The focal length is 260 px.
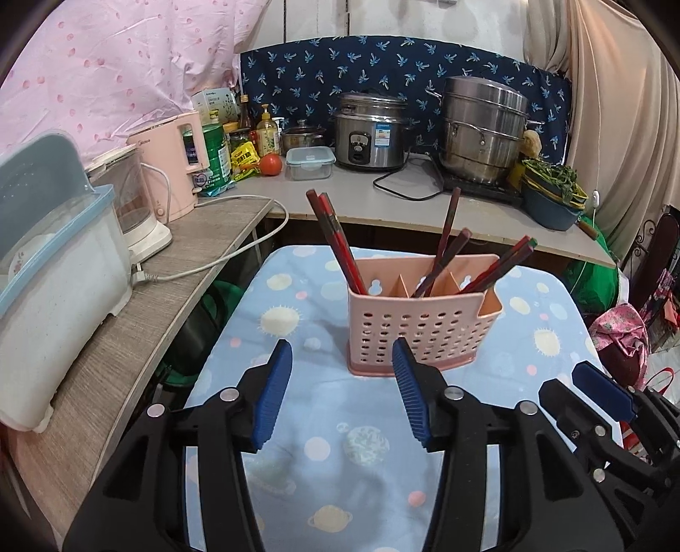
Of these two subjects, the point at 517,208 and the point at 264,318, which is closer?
the point at 264,318

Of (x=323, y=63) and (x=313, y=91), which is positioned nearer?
(x=323, y=63)

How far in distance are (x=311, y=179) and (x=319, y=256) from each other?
1.131 feet

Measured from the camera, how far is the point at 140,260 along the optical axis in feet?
1.286

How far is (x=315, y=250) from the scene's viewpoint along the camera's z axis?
549mm

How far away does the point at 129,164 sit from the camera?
0.352 metres

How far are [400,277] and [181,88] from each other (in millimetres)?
951

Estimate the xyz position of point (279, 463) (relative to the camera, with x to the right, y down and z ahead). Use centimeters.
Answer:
(-7.0, 21.3, 23.4)

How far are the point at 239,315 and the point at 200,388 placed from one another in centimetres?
14.4

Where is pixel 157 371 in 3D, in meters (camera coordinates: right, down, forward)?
(-0.408, 0.214, 0.447)

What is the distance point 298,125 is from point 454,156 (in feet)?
2.059

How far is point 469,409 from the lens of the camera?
6.6 cm

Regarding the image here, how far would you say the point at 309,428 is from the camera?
0.271 metres

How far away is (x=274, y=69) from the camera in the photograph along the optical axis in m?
0.833

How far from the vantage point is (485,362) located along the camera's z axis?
326 mm

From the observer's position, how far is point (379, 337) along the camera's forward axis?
0.277 metres

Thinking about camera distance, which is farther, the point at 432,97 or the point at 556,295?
the point at 432,97
